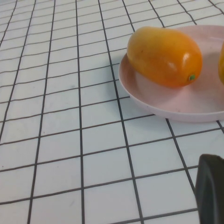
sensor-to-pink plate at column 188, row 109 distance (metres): 0.301
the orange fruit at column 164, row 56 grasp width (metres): 0.062
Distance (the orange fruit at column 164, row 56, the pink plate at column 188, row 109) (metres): 0.062
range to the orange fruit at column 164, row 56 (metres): 0.297
